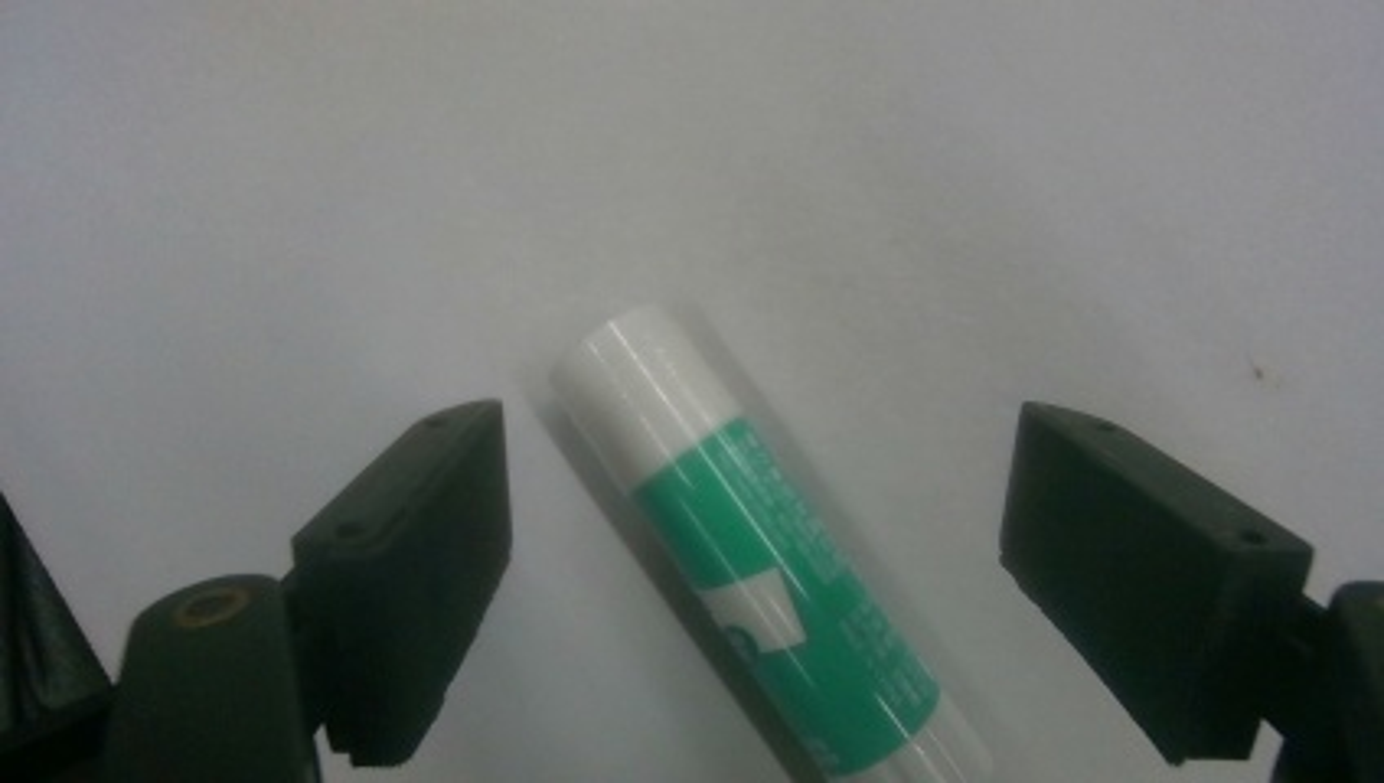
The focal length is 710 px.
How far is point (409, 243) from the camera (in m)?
0.148
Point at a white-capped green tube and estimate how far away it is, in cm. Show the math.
Pixel: (873, 716)
Edges: (711, 612), (825, 530)
Span in pixels = sqrt((825 - 711)^2 + (612 - 530)^2) = 140 px
Real span ≈ 2.3 cm
Depth = focal length * real span / span in pixels = 710 * 2.3 / 140 = 11.7 cm
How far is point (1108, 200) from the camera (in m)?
0.166
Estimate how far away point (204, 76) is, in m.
0.150
